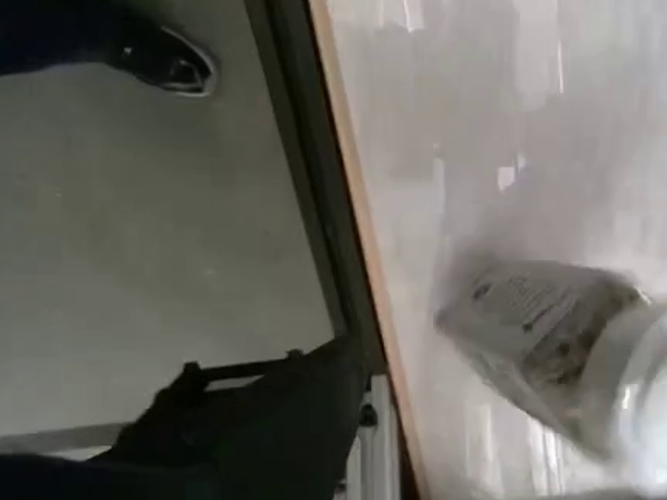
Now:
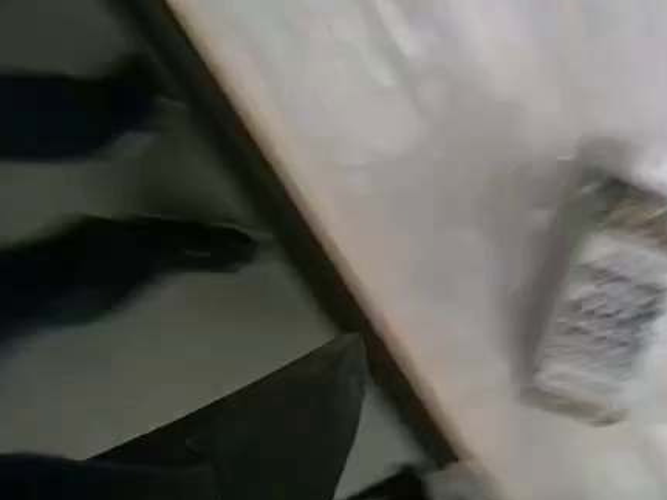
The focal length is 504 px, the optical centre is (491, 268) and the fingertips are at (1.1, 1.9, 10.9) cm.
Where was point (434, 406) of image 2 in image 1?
[382, 299]
